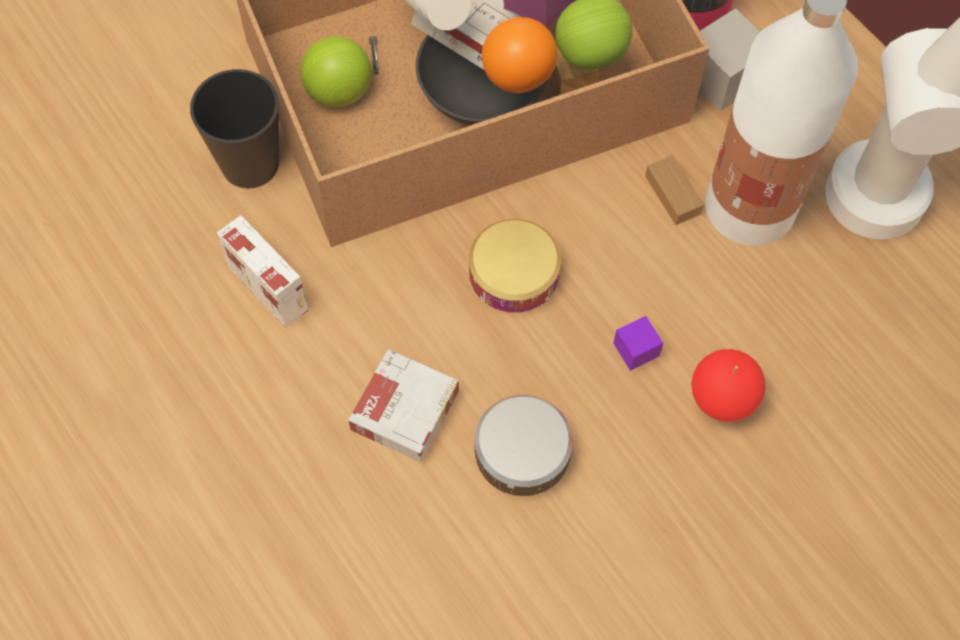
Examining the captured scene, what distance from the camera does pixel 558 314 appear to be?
1.266 m

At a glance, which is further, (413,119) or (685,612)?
(413,119)

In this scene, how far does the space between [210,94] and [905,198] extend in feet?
2.158

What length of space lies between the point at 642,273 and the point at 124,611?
555mm

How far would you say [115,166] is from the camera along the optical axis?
1332 millimetres

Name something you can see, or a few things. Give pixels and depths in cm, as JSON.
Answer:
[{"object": "block", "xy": [674, 190], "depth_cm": 130.2}, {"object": "bolt", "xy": [373, 43], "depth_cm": 138.5}]

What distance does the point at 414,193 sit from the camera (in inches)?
49.94

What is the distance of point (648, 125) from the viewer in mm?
1331

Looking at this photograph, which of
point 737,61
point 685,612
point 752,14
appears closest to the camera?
point 685,612

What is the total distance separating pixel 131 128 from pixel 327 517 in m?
0.453

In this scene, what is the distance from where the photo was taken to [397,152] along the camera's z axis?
120.0cm

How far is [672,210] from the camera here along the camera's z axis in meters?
1.299

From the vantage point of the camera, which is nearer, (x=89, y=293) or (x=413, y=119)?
(x=89, y=293)

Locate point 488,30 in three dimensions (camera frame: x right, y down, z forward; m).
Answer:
(0.008, -0.277, 1.301)

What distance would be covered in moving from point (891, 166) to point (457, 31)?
42.1 centimetres

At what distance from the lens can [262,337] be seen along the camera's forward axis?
1254 millimetres

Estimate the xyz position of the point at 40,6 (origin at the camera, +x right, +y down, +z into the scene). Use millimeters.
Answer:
(-457, -326, 1415)

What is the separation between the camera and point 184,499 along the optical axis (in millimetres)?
1187
